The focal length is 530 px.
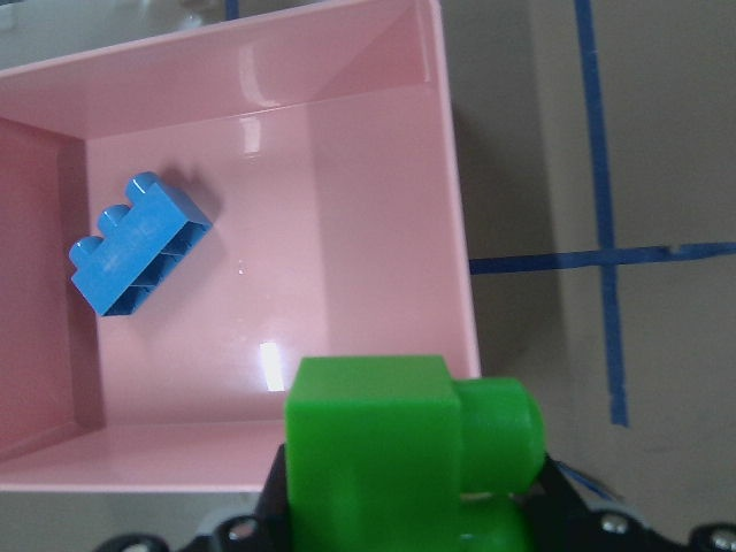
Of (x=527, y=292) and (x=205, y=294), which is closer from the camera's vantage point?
(x=527, y=292)

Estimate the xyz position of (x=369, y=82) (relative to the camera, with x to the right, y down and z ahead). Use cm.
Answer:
(0.0, -12.8, 35.3)

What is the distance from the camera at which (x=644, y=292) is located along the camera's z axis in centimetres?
33.1

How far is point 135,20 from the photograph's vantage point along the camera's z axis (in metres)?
0.41

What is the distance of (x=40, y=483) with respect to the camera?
11.79 inches

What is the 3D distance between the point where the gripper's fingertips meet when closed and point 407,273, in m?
0.21

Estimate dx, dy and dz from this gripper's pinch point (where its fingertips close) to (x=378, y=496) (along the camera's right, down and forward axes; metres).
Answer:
(-0.010, -0.006, -0.034)

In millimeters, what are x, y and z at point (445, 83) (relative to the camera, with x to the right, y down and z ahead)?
(36, -92, 257)

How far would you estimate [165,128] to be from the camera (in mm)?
401

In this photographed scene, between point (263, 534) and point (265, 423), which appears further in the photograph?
point (265, 423)

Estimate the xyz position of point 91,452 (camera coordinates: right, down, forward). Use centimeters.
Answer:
(-18.3, 11.6, 35.0)

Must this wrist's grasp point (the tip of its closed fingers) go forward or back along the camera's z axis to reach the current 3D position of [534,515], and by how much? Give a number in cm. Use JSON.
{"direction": "back", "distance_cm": 2.9}

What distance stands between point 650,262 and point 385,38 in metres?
0.21

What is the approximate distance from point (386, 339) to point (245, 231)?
12.8 centimetres

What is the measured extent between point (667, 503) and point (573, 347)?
0.11 m

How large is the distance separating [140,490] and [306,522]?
0.654 ft

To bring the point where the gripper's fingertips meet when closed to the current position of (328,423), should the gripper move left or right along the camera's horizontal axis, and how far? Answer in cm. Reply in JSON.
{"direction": "left", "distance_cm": 2.1}

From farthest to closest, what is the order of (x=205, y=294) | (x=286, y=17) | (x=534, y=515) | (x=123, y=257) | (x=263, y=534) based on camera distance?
(x=205, y=294)
(x=123, y=257)
(x=286, y=17)
(x=534, y=515)
(x=263, y=534)

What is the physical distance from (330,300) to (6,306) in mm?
223

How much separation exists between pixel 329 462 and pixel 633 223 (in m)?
0.28

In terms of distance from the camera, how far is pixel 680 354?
32.6 cm

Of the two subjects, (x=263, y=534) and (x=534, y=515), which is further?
(x=534, y=515)

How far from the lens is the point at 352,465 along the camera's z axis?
0.12 metres

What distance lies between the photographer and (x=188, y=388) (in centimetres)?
39.3

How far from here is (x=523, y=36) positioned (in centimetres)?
35.0

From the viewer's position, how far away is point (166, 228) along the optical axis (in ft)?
1.18

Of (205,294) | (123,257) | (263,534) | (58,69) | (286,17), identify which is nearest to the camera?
(263,534)
